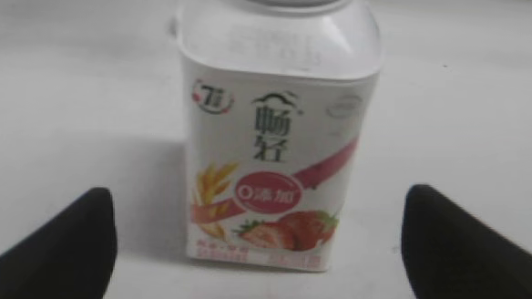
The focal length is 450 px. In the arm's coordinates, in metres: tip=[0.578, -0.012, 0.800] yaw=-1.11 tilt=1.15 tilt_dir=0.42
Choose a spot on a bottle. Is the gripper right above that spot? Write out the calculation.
Bottle: at (280, 40)
Spot straight below the gripper: (239, 294)
Gap right in the picture ~ 0.000 m
Gap up in the picture ~ 0.021 m
Picture right, in the arm's axes = (cos(yaw), sin(yaw)) = (cos(-1.11), sin(-1.11)) = (0.445, -0.896)
Picture up, in the arm's axes = (-sin(yaw), cos(yaw)) = (0.896, 0.445)
Move = gap right * picture right + gap up * picture up = 0.000 * (0.445, -0.896) + 0.021 * (0.896, 0.445) = (0.019, 0.009) m
Target = tip + move = (0.578, -0.012) + (0.019, 0.009) = (0.597, -0.003) m
Distance to move = sqrt(0.019**2 + 0.009**2) = 0.021 m
Lined up (within 0.02 m)? 0.021 >= 0.02, so no
